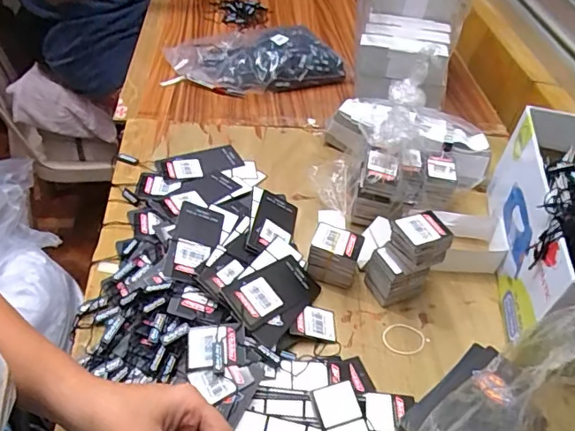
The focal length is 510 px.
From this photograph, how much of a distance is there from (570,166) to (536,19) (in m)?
0.521

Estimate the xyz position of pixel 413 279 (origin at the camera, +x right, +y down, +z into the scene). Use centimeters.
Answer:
(13.2, 6.7, 53.3)

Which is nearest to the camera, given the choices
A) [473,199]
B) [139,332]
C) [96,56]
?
[139,332]

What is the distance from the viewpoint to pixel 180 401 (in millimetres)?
317

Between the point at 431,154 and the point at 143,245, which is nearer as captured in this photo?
the point at 143,245

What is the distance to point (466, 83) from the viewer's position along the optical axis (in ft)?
2.979

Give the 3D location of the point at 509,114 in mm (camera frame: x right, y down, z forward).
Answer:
(396, -181, 913)

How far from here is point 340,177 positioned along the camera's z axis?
25.08 inches

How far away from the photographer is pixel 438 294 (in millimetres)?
565

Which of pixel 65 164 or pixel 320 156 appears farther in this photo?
pixel 65 164

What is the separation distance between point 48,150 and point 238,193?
977mm

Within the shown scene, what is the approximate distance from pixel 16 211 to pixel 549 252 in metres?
1.063

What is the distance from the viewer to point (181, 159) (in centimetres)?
65.9

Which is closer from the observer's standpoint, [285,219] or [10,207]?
[285,219]

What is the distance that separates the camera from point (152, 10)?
39.09 inches

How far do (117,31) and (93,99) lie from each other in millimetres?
181

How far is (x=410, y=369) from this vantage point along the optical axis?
49.1cm

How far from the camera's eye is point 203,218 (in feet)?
1.849

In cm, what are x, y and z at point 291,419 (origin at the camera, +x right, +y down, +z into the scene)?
(0.3, 17.1, 42.7)

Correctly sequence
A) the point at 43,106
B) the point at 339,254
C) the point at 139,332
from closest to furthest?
the point at 139,332 → the point at 339,254 → the point at 43,106

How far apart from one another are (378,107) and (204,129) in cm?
24.4

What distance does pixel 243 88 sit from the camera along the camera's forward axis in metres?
0.802

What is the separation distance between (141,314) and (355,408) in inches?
8.30
